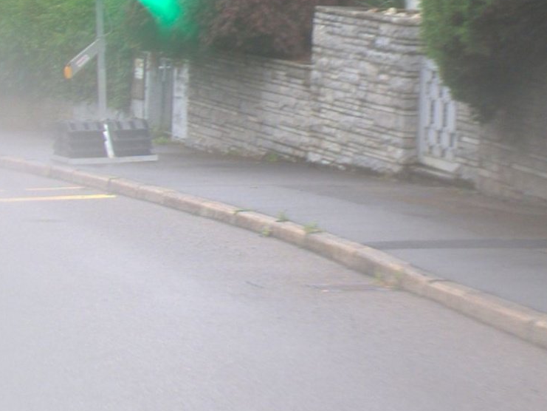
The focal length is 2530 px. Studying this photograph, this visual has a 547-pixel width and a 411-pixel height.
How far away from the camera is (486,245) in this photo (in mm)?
17600

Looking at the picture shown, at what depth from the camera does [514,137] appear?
22182 millimetres

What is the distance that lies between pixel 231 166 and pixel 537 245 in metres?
10.2

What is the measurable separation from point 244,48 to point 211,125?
8.16 ft

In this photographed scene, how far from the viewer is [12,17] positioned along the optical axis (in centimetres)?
3877

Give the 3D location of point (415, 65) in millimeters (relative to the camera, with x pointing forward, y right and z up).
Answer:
(25037, 1404, 1375)

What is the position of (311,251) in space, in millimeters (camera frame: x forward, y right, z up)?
(18445, 275, -332)

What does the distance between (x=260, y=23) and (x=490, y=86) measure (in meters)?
7.49

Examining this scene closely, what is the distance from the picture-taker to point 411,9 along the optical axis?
2874cm

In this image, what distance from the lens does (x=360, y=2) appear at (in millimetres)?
29151

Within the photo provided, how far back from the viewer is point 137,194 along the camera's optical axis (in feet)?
80.9

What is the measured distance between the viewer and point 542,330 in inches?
514

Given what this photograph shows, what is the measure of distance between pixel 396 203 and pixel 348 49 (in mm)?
5121

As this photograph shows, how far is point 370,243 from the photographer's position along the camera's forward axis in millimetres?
17990

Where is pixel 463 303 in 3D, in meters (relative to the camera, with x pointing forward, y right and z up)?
(14.72, 1.09, -0.56)

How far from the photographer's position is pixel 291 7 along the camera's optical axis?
93.3 ft

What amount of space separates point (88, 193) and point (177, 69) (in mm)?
8395
